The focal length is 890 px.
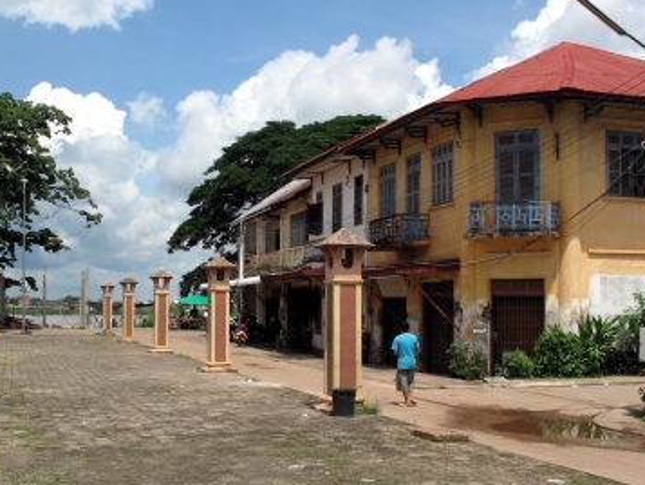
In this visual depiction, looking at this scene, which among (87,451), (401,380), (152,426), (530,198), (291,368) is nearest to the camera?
(87,451)

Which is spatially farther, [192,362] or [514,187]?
[192,362]

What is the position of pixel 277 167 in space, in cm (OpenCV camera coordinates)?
(-245, -404, 4816)

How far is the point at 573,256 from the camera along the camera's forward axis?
19559mm

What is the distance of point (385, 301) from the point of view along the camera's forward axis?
25.3 m

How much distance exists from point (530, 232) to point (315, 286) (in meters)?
12.6

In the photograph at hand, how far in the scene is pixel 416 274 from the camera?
70.6ft

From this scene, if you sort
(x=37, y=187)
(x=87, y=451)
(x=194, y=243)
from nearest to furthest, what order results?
(x=87, y=451), (x=37, y=187), (x=194, y=243)

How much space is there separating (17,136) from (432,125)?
23.1 metres

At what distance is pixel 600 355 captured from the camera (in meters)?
19.2

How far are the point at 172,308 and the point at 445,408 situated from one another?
4562 centimetres

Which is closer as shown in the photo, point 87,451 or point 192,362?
point 87,451

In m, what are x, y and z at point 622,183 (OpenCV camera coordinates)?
(6.76, -1.32, 20.10)

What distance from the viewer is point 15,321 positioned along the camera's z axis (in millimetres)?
48291

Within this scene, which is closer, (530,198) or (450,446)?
(450,446)

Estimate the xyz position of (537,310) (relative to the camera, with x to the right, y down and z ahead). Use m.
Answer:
(4.90, 1.55, 20.20)

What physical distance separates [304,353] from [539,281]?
12.1 metres

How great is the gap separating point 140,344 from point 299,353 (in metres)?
6.87

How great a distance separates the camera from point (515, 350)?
66.7ft

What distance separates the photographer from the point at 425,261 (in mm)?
22496

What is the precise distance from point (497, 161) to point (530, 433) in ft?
30.8

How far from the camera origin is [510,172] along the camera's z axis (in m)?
20.4

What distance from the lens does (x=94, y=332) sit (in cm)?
4541
